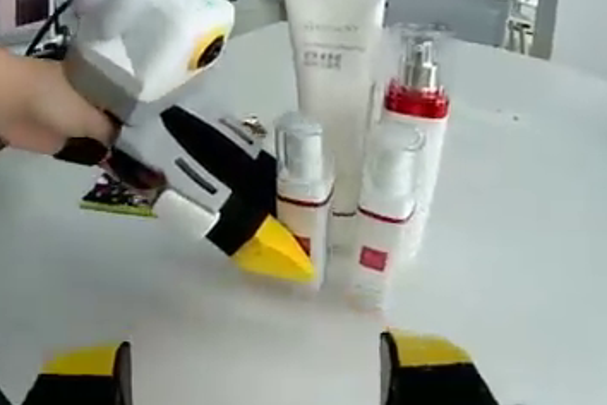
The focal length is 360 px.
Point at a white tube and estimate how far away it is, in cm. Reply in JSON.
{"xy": [336, 19], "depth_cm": 18.8}
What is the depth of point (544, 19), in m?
1.822
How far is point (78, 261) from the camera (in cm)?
27.2
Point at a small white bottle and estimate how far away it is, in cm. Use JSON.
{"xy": [306, 172], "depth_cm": 17.8}
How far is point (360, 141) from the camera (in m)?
0.219
